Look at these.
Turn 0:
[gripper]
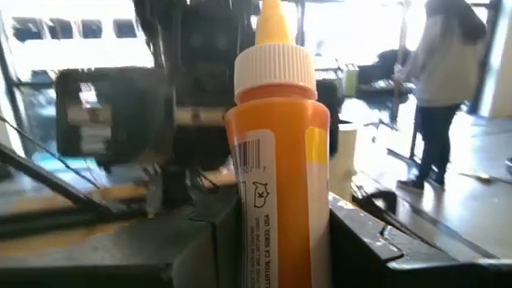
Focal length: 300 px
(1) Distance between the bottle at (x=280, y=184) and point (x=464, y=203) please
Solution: About 9.1 feet, straight-line.
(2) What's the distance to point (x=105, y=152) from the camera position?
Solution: Its depth is about 0.6 feet.
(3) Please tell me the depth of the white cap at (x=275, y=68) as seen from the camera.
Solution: Roughly 0.3 feet.
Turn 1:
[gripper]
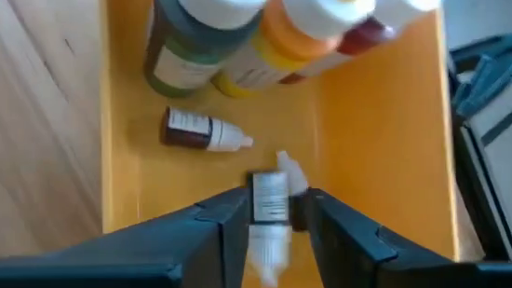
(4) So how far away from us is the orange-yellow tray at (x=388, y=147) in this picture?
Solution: It's roughly 0.5 feet from the lens.
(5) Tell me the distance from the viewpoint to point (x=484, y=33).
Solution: Somewhere near 5.8 feet.
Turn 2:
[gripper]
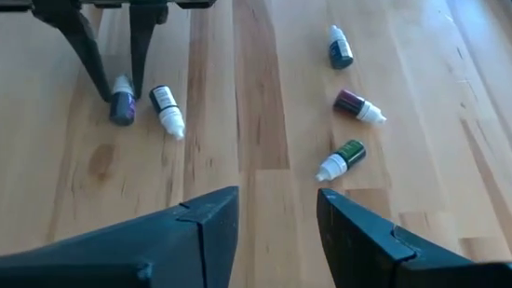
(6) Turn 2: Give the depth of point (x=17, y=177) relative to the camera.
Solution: It's 0.7 feet away.
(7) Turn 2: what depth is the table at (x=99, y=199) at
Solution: Close to 0.7 feet.
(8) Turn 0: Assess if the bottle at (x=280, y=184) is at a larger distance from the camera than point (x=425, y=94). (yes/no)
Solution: No
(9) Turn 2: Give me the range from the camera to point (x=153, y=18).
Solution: Roughly 0.8 feet.
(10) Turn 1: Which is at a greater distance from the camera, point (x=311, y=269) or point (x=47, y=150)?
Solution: Point (x=311, y=269) is further.
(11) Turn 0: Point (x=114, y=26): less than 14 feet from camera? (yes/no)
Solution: Yes
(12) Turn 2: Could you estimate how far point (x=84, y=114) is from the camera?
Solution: Depth: 0.8 feet.
